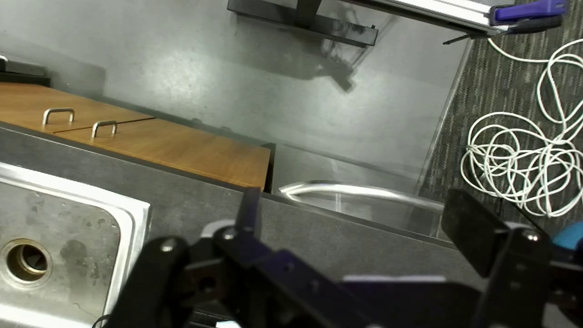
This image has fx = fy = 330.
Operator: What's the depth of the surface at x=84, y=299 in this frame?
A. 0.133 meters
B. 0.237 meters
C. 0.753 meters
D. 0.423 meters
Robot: C. 0.753 meters
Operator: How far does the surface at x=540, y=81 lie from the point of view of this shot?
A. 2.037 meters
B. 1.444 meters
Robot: B. 1.444 meters
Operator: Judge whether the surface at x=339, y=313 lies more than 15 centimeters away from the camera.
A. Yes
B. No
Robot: B. No
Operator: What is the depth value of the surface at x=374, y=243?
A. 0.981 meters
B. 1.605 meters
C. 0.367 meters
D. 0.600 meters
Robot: D. 0.600 meters
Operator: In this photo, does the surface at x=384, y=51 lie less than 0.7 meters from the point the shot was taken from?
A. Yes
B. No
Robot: B. No
